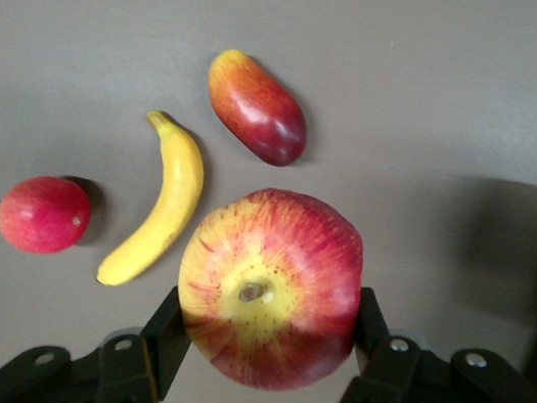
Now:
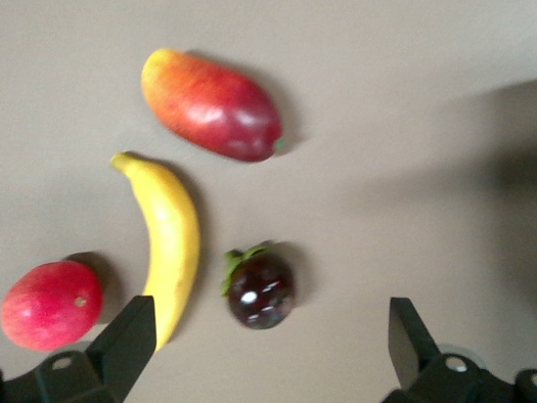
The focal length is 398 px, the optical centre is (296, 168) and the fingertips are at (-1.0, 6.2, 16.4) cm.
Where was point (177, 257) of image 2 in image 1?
[178, 214]
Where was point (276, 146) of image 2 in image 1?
[295, 160]
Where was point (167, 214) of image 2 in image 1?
[183, 177]
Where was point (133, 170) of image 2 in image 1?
[166, 130]
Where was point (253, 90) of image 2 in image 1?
[297, 113]
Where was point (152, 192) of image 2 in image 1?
[178, 155]
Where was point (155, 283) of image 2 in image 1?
[148, 228]
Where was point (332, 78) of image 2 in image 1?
[353, 125]
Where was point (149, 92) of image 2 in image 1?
[217, 80]
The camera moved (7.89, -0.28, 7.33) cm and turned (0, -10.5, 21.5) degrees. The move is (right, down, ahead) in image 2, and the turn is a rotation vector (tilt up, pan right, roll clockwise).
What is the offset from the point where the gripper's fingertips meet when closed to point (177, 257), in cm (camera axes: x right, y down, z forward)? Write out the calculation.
Match in image 1: (178, 214)
Lens distortion: small
Corrected for the turn = (178, 214) rotated by (0, 10.5, -21.5) degrees = (276, 238)
Parallax in x = 276 - 177 = 99 px
Pixels from centre = 276 - 296 = -20 px
Depth = (focal length * move right - pixels from centre * move ahead) / parallax = (398 * 7.89 - (-20) * 7.33) / 99 = (3140.22 - (-146.6)) / 99 = 3286.82 / 99 = 33.2 cm
Right of the camera = (x - centre x) * depth / focal length = (177 - 296) * 33.2 / 398 = -9.9 cm
Down from the camera = (y - centre y) * depth / focal length = (257 - 168) * 33.2 / 398 = 7.4 cm
From the fingertips = (right, down, depth) - fingertips = (-9.9, 7.4, 33.2) - (-1.0, 6.2, 16.4) = (-8.9, 1.2, 16.8) cm
Would closing now pinch that exact spot? no
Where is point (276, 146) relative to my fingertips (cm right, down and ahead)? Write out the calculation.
Match in image 1: (295, 160)
Lens distortion: small
Corrected for the turn = (295, 160) rotated by (0, 10.5, -21.5) degrees = (364, 147)
Parallax in x = 364 - 276 = 88 px
Pixels from centre = 364 - 296 = 68 px
Depth = (focal length * move right - pixels from centre * move ahead) / parallax = (398 * 7.89 - 68 * 7.33) / 88 = (3140.22 - 498.44) / 88 = 2641.78 / 88 = 30.0 cm
Right of the camera = (x - centre x) * depth / focal length = (276 - 296) * 30.0 / 398 = -1.5 cm
Down from the camera = (y - centre y) * depth / focal length = (146 - 168) * 30.0 / 398 = -1.7 cm
From the fingertips = (right, down, depth) - fingertips = (-1.5, -1.7, 30.0) - (-1.0, 6.2, 16.4) = (-0.5, -7.9, 13.6) cm
Would closing now pinch that exact spot? no
